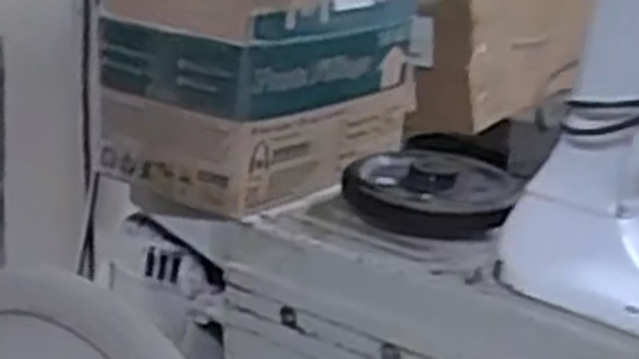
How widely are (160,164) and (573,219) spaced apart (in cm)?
45.8

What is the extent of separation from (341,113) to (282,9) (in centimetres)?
18.4

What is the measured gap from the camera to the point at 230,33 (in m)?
1.19

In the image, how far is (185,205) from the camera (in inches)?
50.38

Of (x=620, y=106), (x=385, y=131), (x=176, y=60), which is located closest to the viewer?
(x=620, y=106)

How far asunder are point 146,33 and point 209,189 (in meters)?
0.19

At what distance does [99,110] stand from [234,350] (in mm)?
333

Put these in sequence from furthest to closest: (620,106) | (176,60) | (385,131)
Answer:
(385,131) → (176,60) → (620,106)

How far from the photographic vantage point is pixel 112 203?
168.0 cm

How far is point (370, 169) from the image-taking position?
50.63 inches

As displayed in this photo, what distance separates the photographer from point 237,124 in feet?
3.96

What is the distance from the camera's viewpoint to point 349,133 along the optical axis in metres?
1.39

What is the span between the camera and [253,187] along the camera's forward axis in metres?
1.26

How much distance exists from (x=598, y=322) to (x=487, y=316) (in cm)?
10.9

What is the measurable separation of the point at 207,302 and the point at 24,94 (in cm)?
47.2

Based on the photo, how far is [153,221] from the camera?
1.43 metres

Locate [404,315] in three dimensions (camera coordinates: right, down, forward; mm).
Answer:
(86, 138, 1144)

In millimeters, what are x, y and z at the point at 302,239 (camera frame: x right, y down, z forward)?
(-19, 65, 1217)

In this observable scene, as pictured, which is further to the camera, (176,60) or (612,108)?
(176,60)

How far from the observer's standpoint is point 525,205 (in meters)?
1.14

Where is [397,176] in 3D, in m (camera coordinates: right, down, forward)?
(0.089, -0.003, 1.298)

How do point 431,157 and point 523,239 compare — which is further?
point 431,157

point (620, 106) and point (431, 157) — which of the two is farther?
point (431, 157)
